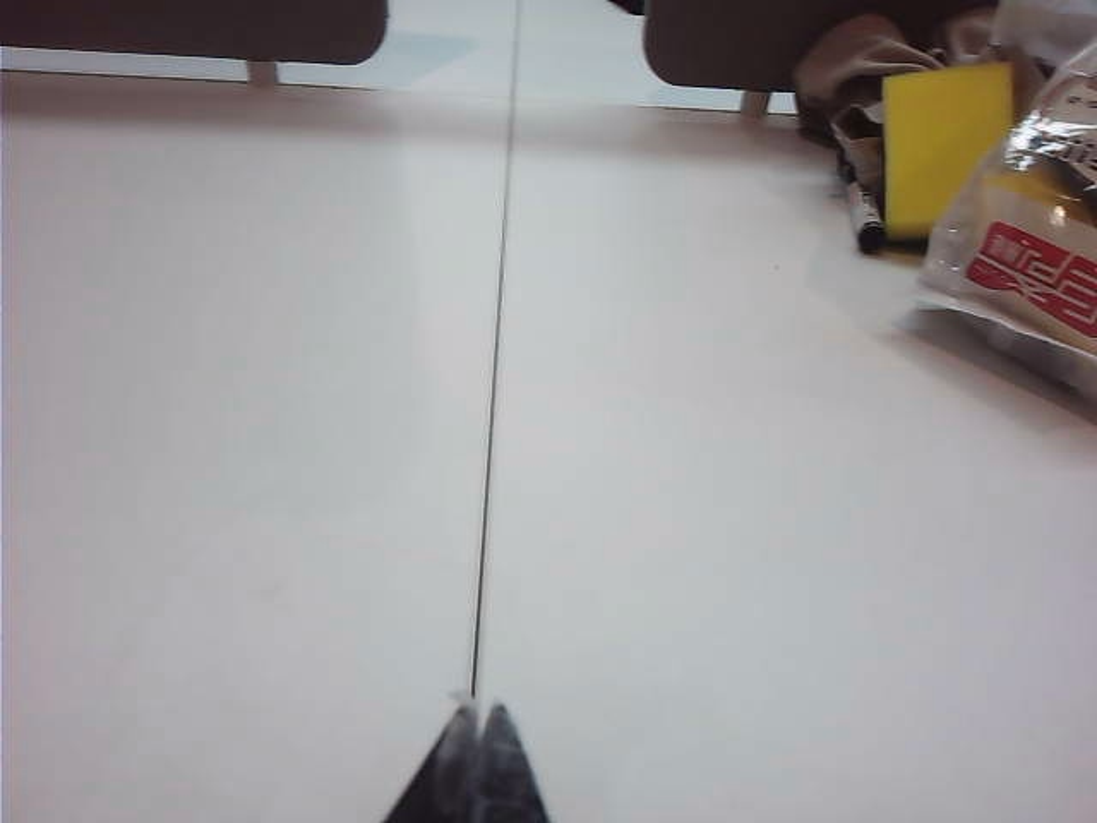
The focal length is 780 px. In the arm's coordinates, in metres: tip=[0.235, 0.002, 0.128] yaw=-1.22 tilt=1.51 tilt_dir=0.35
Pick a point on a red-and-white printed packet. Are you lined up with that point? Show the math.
Red-and-white printed packet: pixel (1031, 239)
Going straight down, the gripper lands: below the image
Offset right in the image ≈ 0.215 m
Offset up in the image ≈ 0.275 m
Image right, in the arm's axes = (cos(yaw), sin(yaw)) = (cos(-1.22), sin(-1.22)) = (0.344, -0.939)
Image up, in the arm's axes = (-sin(yaw), cos(yaw)) = (0.939, 0.344)
Move = offset right × image right + offset up × image up = 0.215 × (0.344, -0.939) + 0.275 × (0.939, 0.344) = (0.332, -0.107) m
Target = tip + move = (0.235, 0.002) + (0.332, -0.107) = (0.567, -0.105) m
Distance to move = √(0.332² + (-0.107)²) = 0.349 m
Lined up (within 0.02 m)? 0.349 ≥ 0.02, so no
